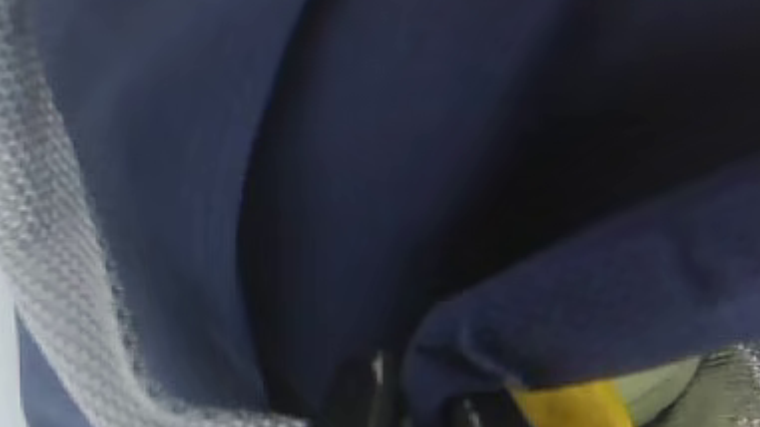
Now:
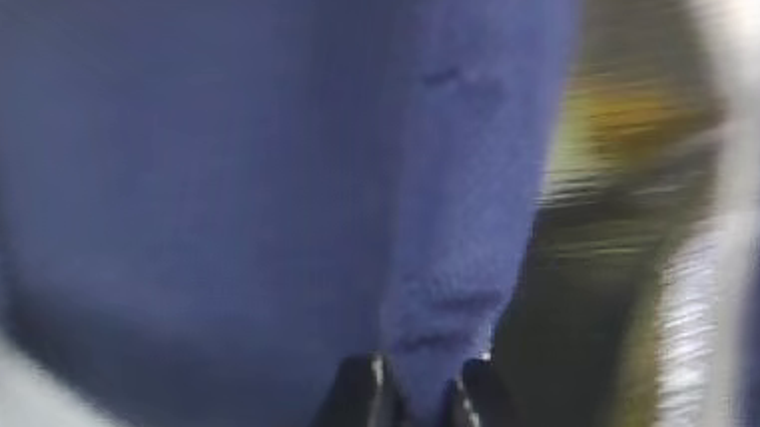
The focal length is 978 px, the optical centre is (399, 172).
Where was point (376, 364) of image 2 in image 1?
on the gripper
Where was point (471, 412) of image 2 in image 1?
on the gripper
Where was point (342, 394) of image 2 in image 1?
on the gripper
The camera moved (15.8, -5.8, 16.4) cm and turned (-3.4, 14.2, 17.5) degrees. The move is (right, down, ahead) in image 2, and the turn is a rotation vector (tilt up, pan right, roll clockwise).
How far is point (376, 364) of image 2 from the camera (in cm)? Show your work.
Match in image 1: it moves with the camera, so can't triangulate
Depth by eye ≈ 11.2 cm
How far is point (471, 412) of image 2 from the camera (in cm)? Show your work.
Match in image 1: it moves with the camera, so can't triangulate
Depth by eye ≈ 10.0 cm
